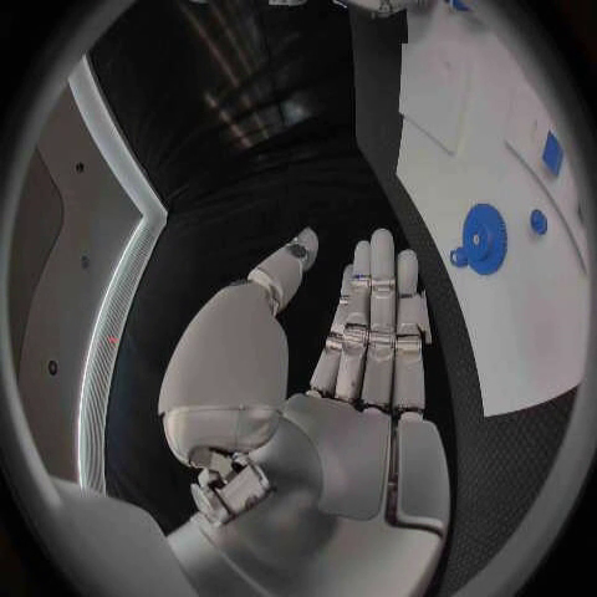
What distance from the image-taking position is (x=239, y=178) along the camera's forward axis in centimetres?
112.1

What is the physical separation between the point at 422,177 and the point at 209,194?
1442 millimetres

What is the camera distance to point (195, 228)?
1.044 meters

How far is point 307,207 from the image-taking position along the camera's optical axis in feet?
2.757

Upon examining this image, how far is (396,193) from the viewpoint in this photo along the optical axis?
0.316m

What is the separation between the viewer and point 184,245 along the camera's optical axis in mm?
1011

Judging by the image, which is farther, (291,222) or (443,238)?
(291,222)

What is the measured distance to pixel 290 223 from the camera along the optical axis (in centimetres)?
82.4

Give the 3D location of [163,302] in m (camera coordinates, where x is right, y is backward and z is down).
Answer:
(-0.882, -0.876, 0.016)

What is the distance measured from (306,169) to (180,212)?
1.141 metres

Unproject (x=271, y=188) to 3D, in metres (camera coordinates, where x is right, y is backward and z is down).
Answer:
(-0.187, -0.970, -0.557)

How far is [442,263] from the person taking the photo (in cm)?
21.0

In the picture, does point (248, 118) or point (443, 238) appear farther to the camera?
point (248, 118)

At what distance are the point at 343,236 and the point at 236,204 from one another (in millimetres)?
726

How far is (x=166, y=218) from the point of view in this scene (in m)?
1.221

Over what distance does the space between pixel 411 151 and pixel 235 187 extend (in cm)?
119.7

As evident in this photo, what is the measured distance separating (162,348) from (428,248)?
1164mm

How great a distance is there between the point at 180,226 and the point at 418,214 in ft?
4.969

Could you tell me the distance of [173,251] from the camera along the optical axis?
1.033 meters

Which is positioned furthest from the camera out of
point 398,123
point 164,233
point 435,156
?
point 164,233

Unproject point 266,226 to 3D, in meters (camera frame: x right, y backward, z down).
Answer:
(-0.184, -0.856, -0.307)

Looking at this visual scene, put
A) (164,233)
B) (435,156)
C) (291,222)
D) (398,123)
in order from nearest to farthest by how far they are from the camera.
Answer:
(435,156) → (398,123) → (291,222) → (164,233)

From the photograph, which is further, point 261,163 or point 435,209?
point 261,163
